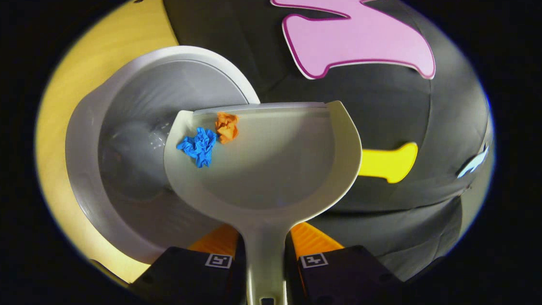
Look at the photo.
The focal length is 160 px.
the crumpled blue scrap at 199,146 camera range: 0.159 metres.
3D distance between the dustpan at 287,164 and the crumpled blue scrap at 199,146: 0.100 metres.
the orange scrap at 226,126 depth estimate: 0.166 metres.
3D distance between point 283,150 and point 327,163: 0.050 metres.
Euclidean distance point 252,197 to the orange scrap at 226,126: 0.091 metres.
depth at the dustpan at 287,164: 0.163 metres.
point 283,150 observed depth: 0.166 metres.
